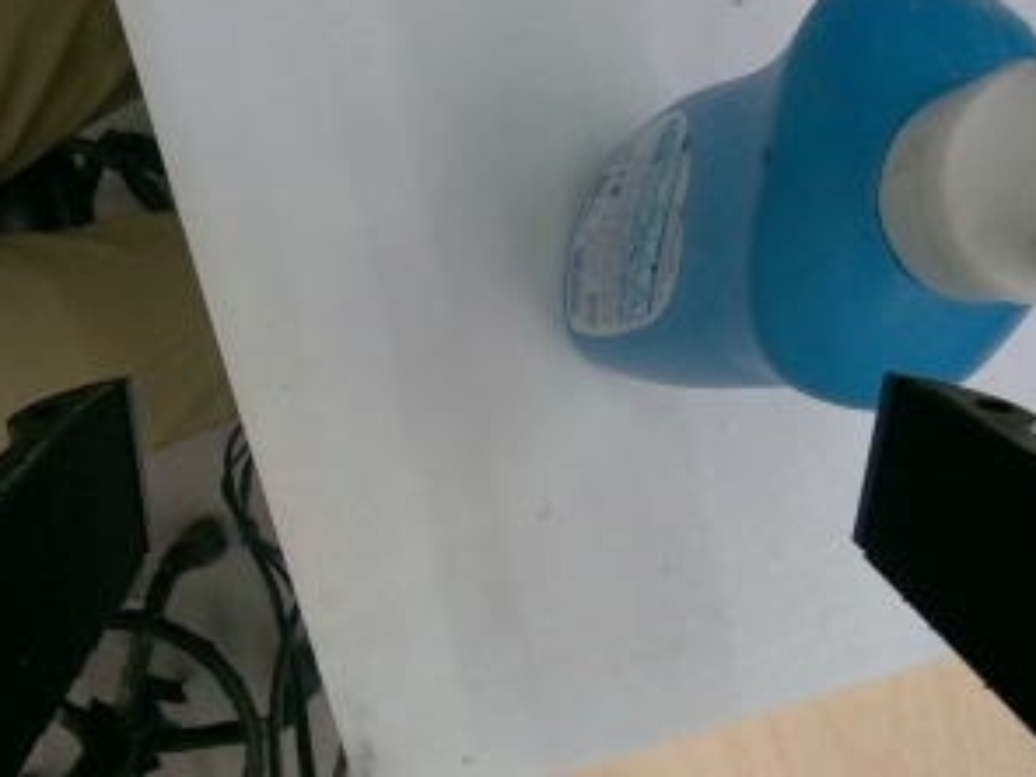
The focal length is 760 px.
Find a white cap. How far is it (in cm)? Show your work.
Location: (1020, 190)
Edge pixels: (1020, 64), (1020, 302)
Apparent size = 302 - 64 = 238 px
Real size ≈ 3.2 cm
Distance from the camera = focal length × real size / apparent size = 760 × 3.2 / 238 = 10.2 cm
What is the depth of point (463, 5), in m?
0.283
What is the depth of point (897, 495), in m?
0.092
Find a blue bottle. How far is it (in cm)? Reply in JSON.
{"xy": [743, 285], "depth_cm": 13.9}
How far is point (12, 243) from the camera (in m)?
0.436
